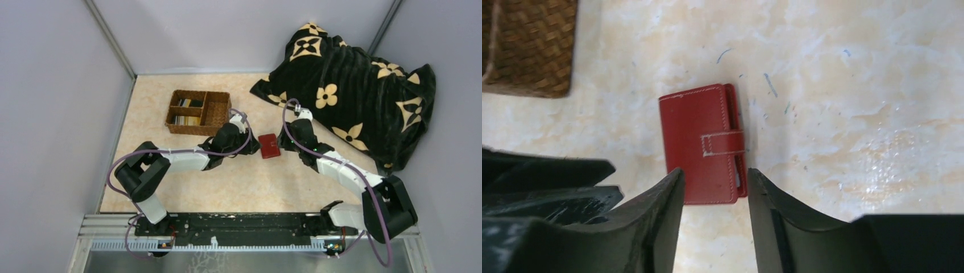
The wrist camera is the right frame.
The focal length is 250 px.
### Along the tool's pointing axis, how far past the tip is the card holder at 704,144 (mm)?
54 millimeters

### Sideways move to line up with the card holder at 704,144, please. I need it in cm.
1.3 centimeters to the left

